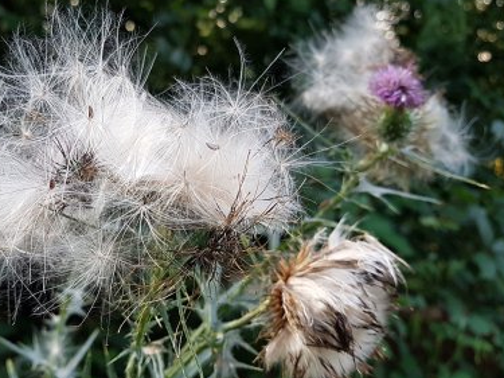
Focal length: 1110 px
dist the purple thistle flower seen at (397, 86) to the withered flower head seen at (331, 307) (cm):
14.7
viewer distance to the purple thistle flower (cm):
43.9
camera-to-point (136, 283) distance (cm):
31.2
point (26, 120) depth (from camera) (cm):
31.7
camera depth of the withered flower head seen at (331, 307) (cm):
32.0
